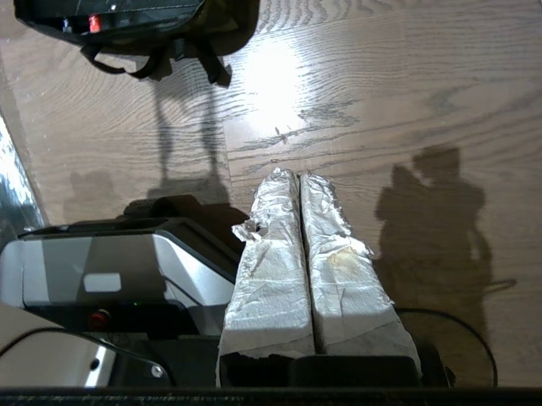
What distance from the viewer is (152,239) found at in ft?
1.50

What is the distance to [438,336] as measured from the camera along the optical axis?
2.316 ft

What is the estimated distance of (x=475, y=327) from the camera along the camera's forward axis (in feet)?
2.26

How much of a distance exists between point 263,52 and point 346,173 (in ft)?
0.85

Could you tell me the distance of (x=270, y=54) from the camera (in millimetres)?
634

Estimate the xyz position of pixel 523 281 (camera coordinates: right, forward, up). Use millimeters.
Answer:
(452, 651, -142)

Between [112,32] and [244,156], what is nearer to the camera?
[112,32]

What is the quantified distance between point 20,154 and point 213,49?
1.573 ft

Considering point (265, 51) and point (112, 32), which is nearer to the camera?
point (112, 32)

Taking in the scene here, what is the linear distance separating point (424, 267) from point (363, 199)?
17.2 centimetres

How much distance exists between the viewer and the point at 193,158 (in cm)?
69.9

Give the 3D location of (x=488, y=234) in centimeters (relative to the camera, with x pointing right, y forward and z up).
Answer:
(38.2, 63.9, -5.6)

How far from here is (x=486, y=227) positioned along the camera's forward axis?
63.7 cm

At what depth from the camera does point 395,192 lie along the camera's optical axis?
2.127 ft

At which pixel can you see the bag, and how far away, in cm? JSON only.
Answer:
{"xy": [219, 22], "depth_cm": 54.9}

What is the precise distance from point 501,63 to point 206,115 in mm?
499

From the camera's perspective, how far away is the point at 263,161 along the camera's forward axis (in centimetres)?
67.8

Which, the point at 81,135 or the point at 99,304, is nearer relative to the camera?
the point at 99,304
